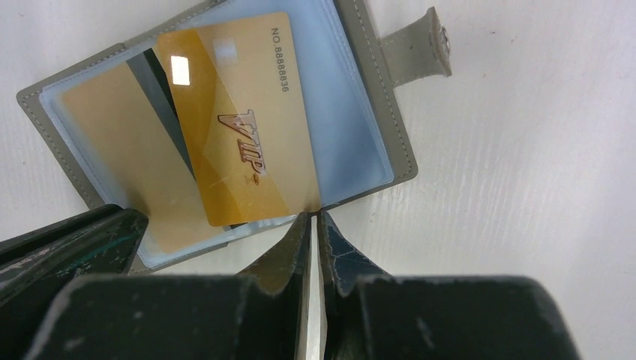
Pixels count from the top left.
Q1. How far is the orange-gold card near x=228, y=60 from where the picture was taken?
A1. 133 mm

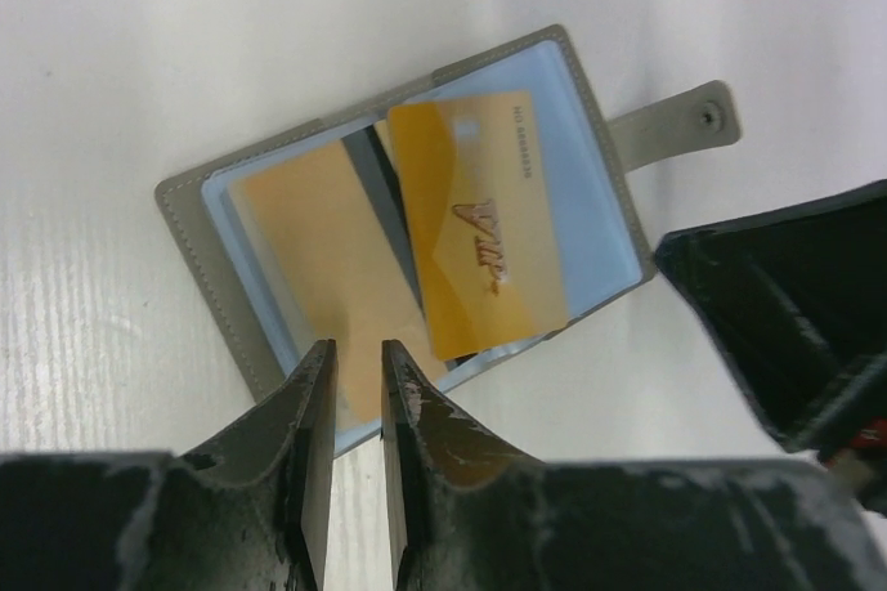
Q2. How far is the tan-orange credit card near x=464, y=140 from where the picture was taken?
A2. 187 mm

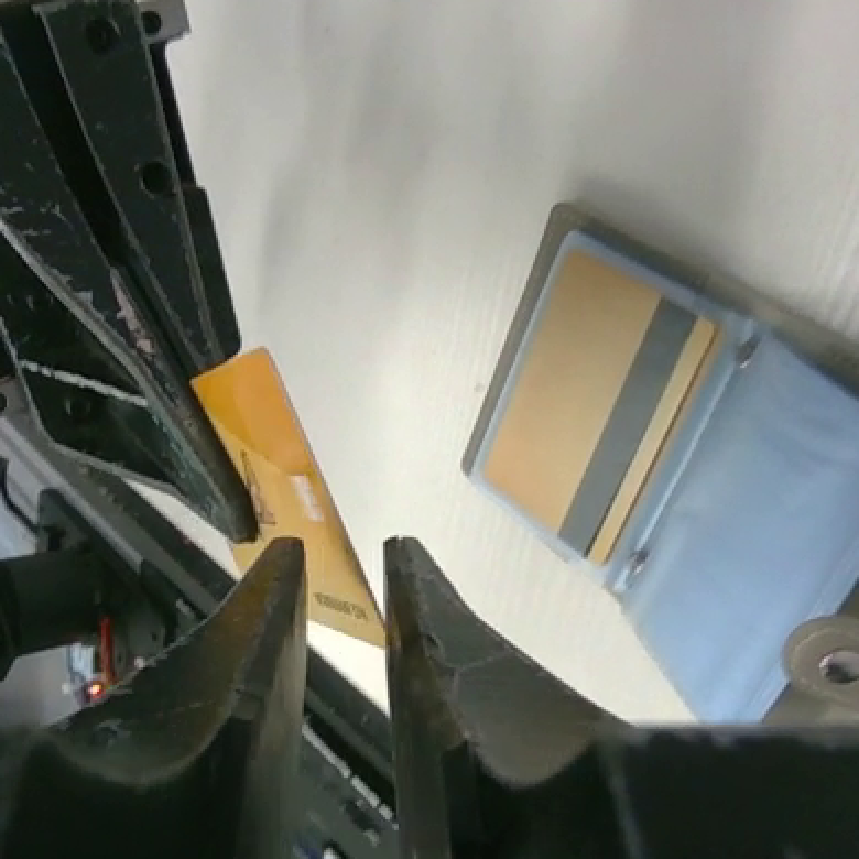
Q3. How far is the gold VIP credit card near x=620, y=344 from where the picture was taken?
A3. 283 mm

